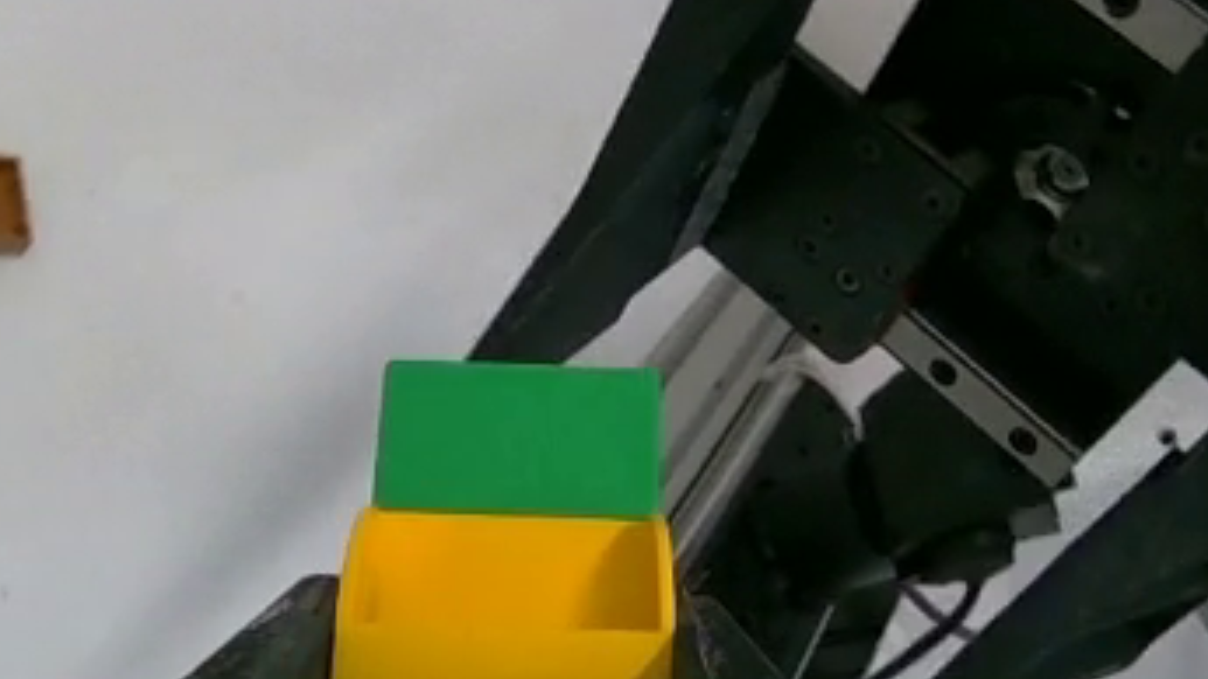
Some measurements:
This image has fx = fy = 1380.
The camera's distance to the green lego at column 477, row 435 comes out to 6 in.
